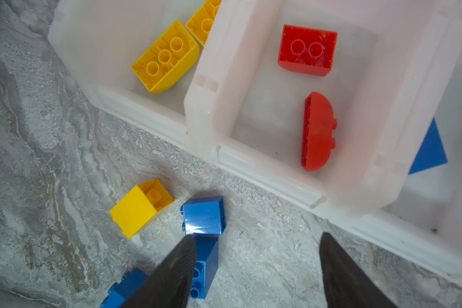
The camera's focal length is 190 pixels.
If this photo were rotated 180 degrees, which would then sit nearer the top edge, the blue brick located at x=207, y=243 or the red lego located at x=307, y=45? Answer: the blue brick
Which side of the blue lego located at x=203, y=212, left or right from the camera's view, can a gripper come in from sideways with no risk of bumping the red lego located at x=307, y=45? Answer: left
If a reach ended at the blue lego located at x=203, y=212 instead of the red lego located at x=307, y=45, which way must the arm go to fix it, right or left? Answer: right
